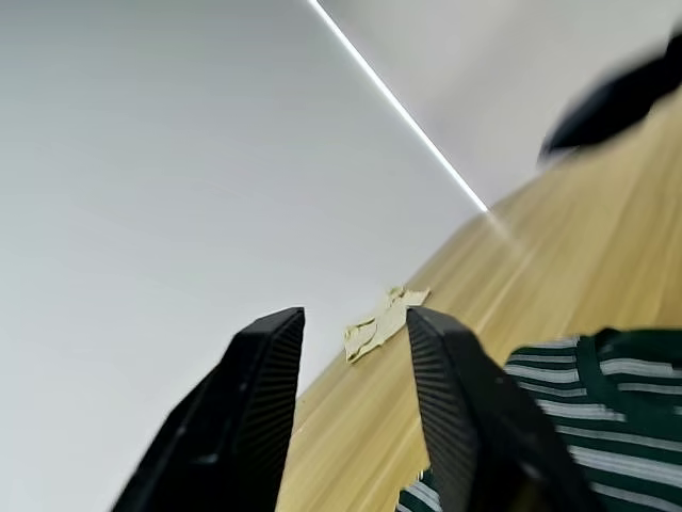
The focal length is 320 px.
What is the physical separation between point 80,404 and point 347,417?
1.435 ft

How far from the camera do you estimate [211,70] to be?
759 millimetres

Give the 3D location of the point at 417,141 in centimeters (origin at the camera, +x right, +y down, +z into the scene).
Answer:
(21.2, -40.1, 95.6)

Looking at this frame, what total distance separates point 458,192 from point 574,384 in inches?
32.84

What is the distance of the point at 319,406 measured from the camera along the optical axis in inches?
24.05

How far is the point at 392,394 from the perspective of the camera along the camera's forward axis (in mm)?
440

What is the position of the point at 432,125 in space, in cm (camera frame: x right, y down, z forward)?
(25.0, -43.9, 93.6)

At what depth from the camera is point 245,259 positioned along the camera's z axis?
2.289ft

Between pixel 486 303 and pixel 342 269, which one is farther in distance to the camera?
pixel 342 269

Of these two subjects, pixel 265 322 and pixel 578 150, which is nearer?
pixel 265 322

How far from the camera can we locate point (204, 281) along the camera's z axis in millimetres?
653

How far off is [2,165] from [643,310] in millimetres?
913

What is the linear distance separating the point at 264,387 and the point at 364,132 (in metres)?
0.926

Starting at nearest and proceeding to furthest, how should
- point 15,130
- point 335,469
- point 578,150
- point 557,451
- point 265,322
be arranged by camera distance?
point 557,451 → point 265,322 → point 578,150 → point 335,469 → point 15,130

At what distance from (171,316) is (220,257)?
148mm

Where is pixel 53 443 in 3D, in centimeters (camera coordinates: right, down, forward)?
(-45.4, 25.8, 49.5)

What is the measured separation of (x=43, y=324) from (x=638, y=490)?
742 mm

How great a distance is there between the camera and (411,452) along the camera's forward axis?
0.308 meters

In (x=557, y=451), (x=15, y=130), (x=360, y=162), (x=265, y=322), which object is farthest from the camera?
(x=360, y=162)

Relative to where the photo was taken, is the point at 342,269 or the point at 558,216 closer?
the point at 558,216

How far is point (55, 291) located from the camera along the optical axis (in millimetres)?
542

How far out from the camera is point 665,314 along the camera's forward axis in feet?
0.807

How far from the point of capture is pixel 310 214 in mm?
782
